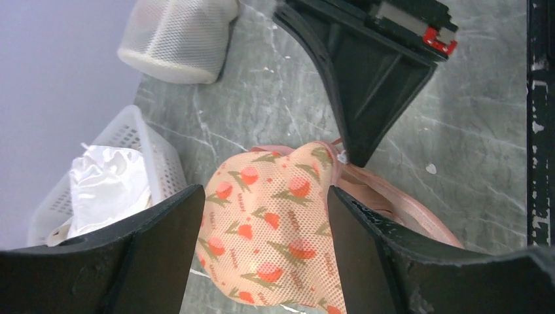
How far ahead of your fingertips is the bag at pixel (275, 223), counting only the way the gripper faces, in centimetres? About 5.6 cm
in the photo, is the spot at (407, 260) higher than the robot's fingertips No
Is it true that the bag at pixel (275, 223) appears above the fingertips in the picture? No
